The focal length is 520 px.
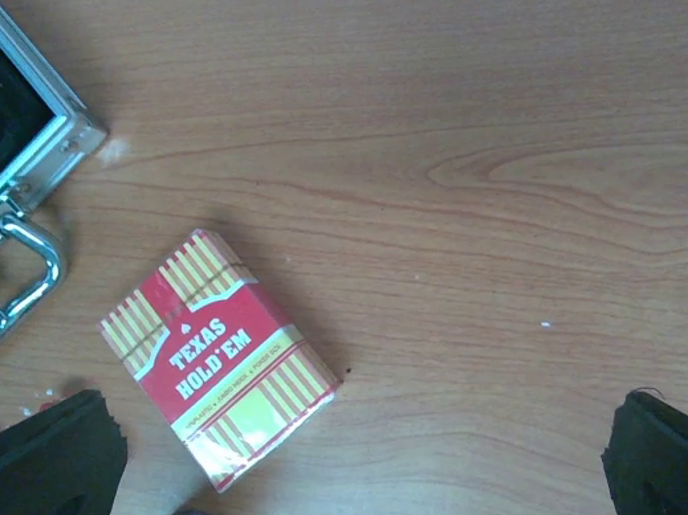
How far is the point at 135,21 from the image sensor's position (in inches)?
10.12

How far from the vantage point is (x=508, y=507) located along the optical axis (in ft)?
0.715

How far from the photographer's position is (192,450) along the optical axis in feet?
0.725

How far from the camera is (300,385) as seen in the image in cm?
21.4

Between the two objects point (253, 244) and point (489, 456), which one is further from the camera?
point (253, 244)

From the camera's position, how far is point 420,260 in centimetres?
22.8

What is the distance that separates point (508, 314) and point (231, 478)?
0.440ft

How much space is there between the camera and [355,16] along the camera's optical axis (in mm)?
237

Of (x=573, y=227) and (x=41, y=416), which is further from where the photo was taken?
(x=573, y=227)

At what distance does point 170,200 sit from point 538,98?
0.577 ft

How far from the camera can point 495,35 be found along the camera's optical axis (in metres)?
0.225

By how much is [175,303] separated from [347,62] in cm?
13.3

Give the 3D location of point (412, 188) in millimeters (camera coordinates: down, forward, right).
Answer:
(-31, 229, 31)

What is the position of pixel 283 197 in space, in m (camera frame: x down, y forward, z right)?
(-0.028, 0.240, -0.028)

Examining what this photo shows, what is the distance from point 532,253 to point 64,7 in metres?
0.263

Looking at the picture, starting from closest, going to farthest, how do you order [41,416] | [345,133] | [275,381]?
[41,416] < [275,381] < [345,133]

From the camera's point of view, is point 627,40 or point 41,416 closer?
point 41,416

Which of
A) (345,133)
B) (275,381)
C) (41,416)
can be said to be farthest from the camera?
(345,133)

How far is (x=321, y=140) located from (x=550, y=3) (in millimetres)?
119

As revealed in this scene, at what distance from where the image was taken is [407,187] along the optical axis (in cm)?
23.0

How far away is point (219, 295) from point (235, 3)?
0.143m

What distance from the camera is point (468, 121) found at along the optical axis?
0.742 feet

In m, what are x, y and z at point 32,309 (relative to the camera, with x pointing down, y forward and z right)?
(0.025, 0.259, -0.154)
